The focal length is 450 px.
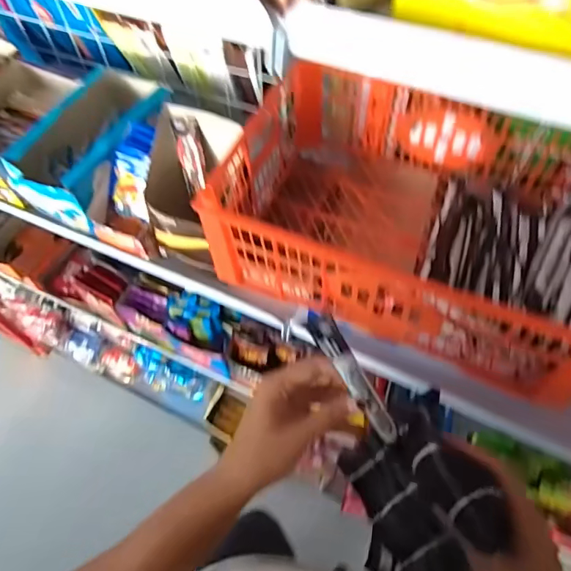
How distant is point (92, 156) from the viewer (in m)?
0.606

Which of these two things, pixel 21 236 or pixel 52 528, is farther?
pixel 52 528

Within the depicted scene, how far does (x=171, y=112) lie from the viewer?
534 mm

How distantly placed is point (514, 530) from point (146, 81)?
779 mm

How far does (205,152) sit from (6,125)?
36.9cm

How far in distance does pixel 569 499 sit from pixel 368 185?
0.529 m

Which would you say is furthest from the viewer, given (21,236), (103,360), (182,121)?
(103,360)

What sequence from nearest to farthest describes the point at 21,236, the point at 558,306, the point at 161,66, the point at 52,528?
1. the point at 558,306
2. the point at 161,66
3. the point at 21,236
4. the point at 52,528

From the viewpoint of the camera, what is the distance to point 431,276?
53.1 cm

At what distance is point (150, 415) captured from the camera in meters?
1.588

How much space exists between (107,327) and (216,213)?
2.806 feet

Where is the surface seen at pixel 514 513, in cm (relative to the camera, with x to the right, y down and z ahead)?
(16.3, 16.2, 34.0)

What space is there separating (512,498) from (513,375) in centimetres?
16.8

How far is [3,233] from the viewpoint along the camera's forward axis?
103.1cm

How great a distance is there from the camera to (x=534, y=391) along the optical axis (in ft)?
1.560

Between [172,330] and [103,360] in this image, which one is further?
[103,360]

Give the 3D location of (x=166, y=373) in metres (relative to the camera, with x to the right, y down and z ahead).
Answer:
(-0.313, 0.227, 1.188)

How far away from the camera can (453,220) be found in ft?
1.854

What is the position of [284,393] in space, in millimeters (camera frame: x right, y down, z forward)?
(-2, 80, 344)

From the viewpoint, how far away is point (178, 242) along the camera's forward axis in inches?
23.27

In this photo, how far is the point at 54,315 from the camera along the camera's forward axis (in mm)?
1201

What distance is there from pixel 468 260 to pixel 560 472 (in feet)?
1.202

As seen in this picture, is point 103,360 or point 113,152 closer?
point 113,152
